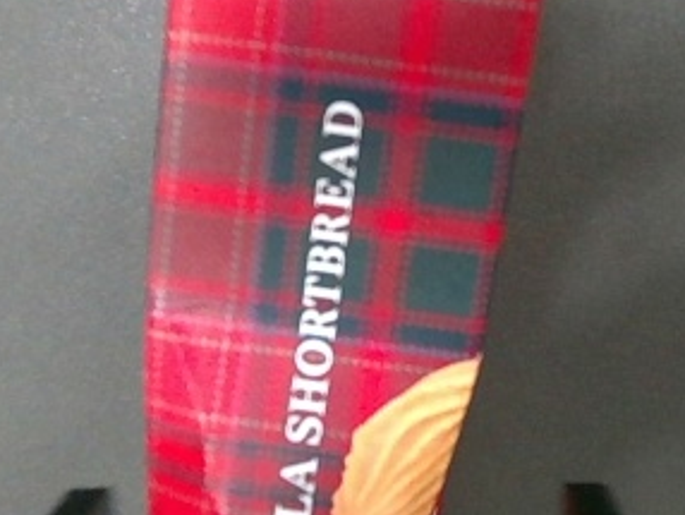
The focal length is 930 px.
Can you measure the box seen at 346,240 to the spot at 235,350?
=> 0.018m
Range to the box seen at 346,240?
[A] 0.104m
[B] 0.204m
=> A
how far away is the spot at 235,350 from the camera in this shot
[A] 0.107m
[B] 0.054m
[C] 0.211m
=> A
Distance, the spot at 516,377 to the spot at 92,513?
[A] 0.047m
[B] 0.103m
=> B
